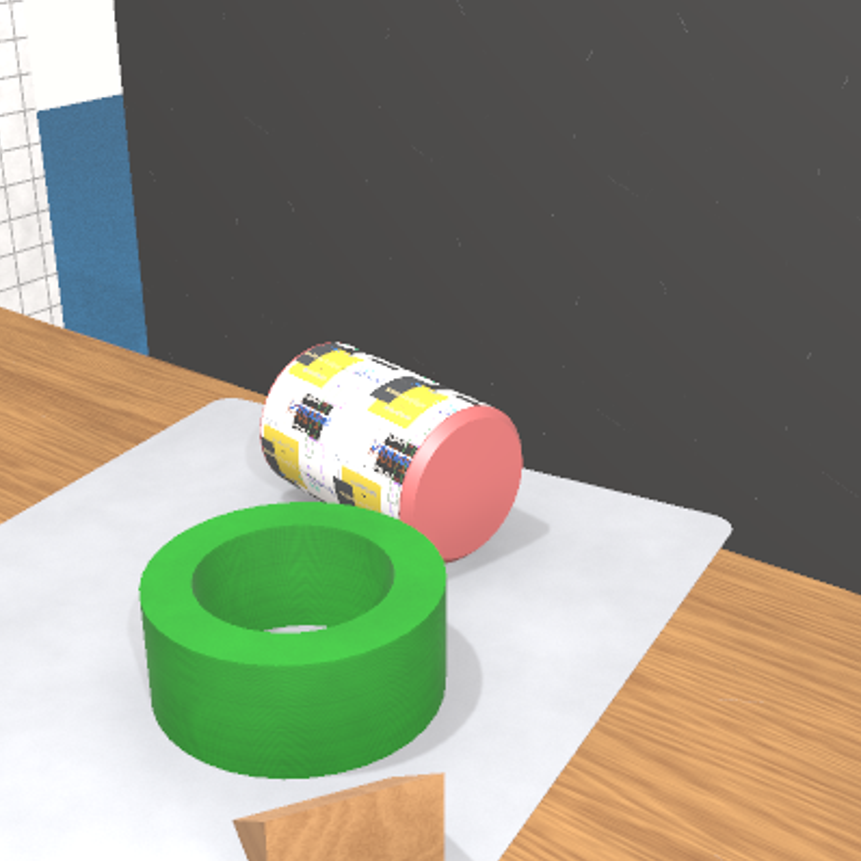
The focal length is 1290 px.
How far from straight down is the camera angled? 65 deg
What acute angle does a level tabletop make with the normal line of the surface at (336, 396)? 54 deg
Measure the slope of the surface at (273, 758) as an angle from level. 90 deg
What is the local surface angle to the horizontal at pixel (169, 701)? 90 deg
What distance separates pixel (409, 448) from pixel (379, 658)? 5 inches
